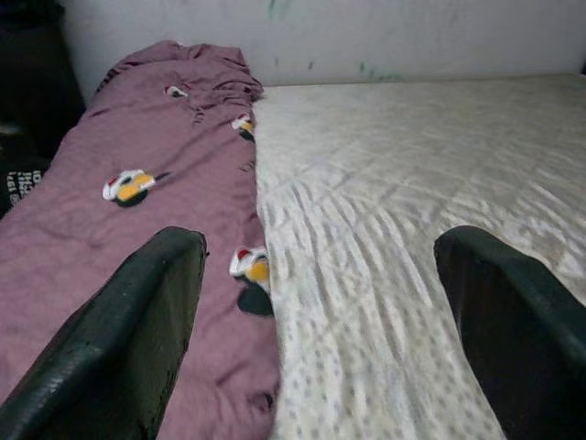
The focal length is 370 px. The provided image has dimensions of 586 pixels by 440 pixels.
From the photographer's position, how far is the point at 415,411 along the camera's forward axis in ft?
1.21

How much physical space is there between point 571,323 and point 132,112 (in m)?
1.02

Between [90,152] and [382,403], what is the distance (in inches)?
29.78

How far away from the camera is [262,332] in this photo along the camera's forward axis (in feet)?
1.39

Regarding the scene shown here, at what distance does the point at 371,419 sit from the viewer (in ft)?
1.19

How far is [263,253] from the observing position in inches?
21.33

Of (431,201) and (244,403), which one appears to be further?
(431,201)

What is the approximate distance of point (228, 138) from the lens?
0.84m

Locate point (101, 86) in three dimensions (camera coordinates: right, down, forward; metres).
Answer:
(-0.602, -0.408, 1.149)

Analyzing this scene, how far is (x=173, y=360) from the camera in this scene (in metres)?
0.08

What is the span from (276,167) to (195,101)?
0.37 meters

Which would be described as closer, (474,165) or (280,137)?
(474,165)

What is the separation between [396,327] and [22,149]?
1034 millimetres

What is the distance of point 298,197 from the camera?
695 millimetres

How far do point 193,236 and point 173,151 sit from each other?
2.464 feet

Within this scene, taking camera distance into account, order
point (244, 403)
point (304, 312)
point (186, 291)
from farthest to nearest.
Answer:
point (304, 312), point (244, 403), point (186, 291)

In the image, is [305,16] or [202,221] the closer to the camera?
[202,221]

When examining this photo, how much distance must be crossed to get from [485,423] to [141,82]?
3.534ft

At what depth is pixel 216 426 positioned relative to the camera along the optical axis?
325 mm

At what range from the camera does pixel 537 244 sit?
577mm

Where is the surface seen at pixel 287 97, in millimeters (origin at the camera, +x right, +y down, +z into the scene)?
(-25, -380, 1175)

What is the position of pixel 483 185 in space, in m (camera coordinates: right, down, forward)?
(0.368, -0.063, 0.724)

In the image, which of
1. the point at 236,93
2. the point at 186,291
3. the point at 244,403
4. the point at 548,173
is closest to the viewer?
the point at 186,291
